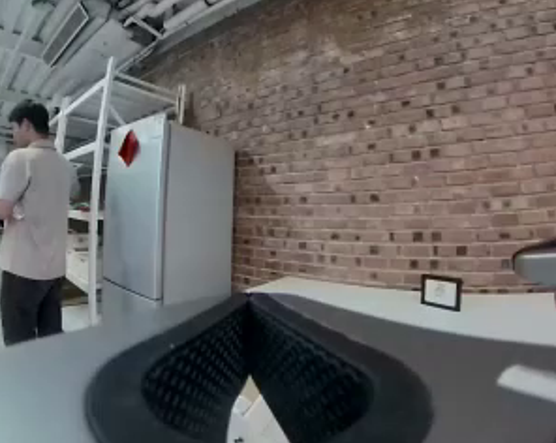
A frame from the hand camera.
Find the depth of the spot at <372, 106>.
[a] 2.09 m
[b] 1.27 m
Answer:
b
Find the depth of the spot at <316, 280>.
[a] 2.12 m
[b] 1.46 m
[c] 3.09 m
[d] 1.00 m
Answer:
b
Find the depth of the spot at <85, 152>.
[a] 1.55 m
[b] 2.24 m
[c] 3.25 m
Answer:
a
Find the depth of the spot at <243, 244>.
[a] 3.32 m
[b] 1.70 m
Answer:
b
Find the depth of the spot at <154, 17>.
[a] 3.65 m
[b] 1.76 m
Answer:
b
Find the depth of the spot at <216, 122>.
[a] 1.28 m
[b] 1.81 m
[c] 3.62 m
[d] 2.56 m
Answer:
b
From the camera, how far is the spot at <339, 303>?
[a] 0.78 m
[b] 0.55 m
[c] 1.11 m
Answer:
c
